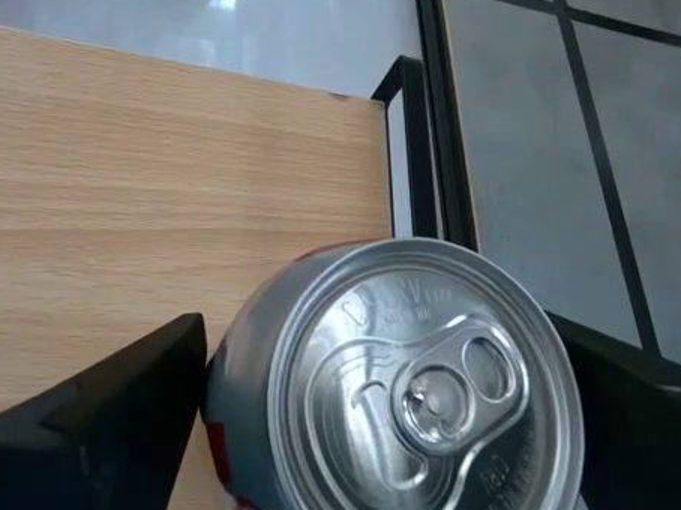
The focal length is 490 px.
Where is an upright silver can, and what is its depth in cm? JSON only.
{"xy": [402, 387], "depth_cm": 7.8}
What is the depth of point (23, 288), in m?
0.177
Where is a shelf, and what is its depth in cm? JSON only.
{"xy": [65, 168], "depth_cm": 19.5}
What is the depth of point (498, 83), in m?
1.783
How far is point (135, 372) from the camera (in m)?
0.075
